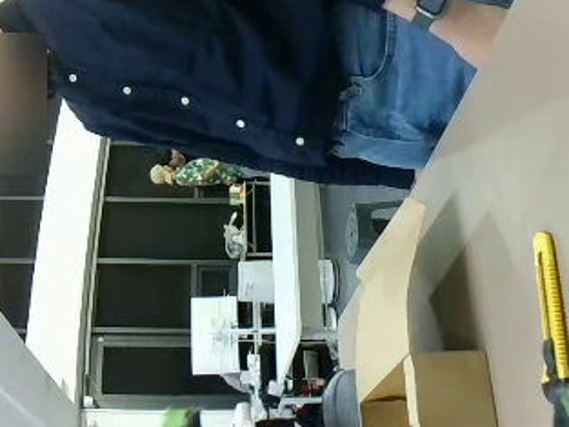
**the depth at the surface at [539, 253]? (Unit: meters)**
0.528

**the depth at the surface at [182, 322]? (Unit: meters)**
6.440

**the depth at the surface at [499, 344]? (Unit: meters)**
0.623

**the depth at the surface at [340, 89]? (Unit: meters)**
0.880

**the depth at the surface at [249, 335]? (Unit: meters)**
5.173

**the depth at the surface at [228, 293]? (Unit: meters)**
6.488

